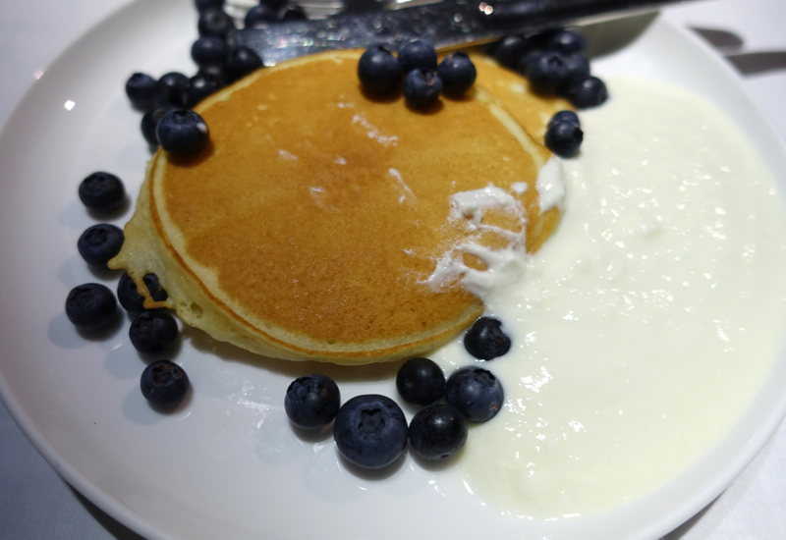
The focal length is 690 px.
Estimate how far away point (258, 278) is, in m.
0.162
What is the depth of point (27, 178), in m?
0.187
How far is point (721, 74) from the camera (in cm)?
21.2
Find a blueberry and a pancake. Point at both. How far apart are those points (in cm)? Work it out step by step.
Blueberry: at (370, 431), depth ~ 14.5 cm
Pancake: at (338, 212), depth ~ 16.9 cm
Gap in the image plane ~ 4.9 cm
Depth gap = 16.9 - 14.5 = 2.4 cm
Total distance = sqrt(gap in the image plane**2 + depth gap**2) = sqrt(4.9**2 + 2.4**2) = 5.5 cm
